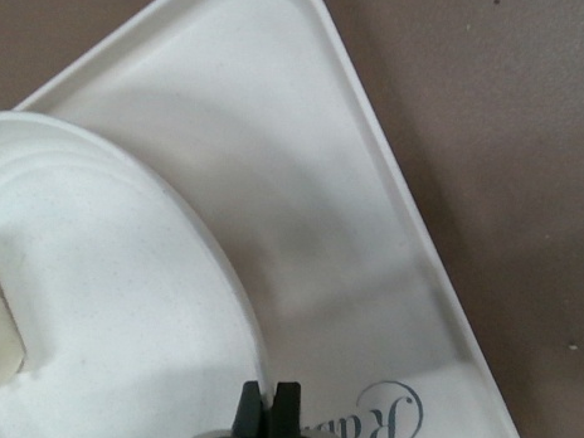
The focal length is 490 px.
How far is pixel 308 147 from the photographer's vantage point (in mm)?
176

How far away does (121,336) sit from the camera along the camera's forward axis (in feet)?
0.686

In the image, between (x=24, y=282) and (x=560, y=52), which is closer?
(x=560, y=52)

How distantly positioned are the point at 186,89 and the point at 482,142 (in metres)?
0.110

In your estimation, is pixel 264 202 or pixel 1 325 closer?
pixel 264 202

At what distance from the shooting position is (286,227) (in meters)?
0.185

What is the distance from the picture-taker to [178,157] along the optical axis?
19.6 cm

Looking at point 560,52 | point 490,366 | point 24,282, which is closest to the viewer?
point 560,52

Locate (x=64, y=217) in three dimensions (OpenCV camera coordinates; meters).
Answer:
(-0.092, -0.001, 0.200)

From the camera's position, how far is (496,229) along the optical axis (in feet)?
0.524

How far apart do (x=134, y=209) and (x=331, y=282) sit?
8.0 centimetres

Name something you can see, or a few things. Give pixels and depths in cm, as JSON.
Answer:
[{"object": "plate", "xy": [113, 292], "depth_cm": 20.5}, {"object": "tray", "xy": [314, 179], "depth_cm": 17.7}]

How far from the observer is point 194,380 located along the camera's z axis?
7.66 inches

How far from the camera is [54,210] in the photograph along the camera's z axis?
20.0cm

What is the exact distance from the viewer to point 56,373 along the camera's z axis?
0.739 ft

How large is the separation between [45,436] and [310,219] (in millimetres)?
168

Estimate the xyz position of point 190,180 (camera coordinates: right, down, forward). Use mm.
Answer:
(-40, -15, 196)
